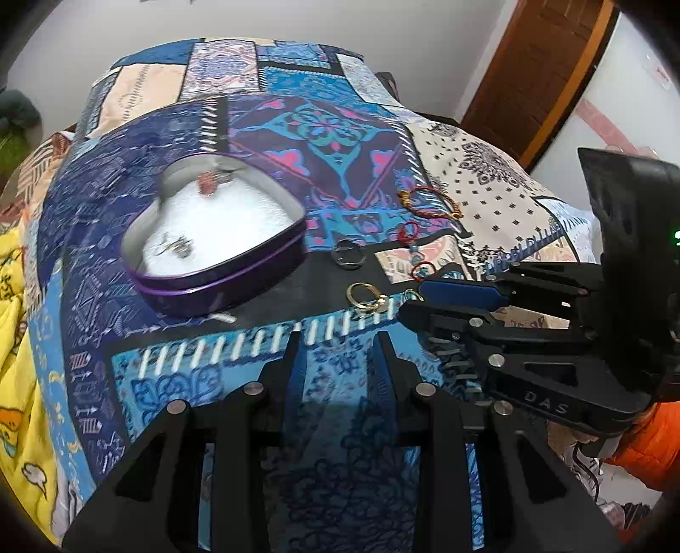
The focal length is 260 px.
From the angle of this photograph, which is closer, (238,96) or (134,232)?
(134,232)

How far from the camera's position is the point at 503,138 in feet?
4.755

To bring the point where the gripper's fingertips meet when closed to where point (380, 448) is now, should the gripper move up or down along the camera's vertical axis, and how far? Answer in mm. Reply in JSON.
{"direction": "down", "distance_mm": 47}

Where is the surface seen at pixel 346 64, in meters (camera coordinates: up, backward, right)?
(0.574, -0.548, 0.014)

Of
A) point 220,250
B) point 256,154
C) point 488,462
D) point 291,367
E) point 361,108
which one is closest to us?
point 488,462

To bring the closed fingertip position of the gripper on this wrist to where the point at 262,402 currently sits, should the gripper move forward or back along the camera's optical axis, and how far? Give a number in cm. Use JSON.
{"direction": "back", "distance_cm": 5.8}

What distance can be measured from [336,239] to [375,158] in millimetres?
108

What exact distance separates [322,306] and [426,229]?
115 mm

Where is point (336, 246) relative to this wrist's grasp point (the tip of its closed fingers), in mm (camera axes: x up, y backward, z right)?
(53, -41, -3)

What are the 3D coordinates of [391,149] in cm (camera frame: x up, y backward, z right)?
(12.7, -24.0, 5.1)

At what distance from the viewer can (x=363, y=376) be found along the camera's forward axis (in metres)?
0.123

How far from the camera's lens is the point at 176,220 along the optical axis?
0.124m

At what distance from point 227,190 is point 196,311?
7.6 cm

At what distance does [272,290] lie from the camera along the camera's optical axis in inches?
5.49

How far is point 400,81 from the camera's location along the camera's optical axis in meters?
1.393

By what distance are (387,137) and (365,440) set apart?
26.4 centimetres

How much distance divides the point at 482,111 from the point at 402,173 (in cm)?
202.6

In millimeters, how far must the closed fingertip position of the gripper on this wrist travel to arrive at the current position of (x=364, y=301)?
32

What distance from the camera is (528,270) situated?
0.139m

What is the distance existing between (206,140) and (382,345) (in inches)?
8.27

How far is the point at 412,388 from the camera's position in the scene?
79 mm

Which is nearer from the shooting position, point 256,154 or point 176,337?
point 176,337

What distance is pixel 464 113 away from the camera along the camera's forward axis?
170.2 cm

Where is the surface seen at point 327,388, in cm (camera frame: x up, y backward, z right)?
(-5.4, -11.5, -0.7)

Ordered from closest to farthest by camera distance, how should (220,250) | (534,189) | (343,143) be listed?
(220,250), (343,143), (534,189)

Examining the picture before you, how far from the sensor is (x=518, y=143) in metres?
1.349

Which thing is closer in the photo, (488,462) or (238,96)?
(488,462)
